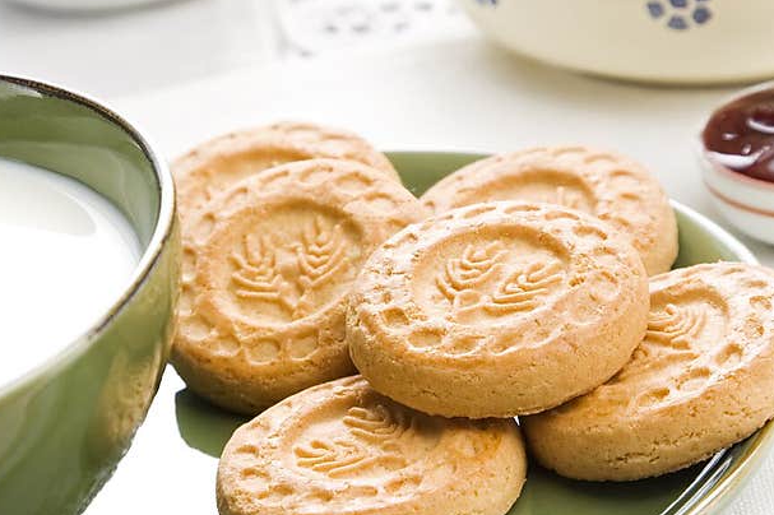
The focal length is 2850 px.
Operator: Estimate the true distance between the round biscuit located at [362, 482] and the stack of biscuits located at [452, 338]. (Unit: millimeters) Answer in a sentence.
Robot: The estimated distance from the stack of biscuits located at [452, 338] to the round biscuit located at [362, 482] is 36 millimeters.
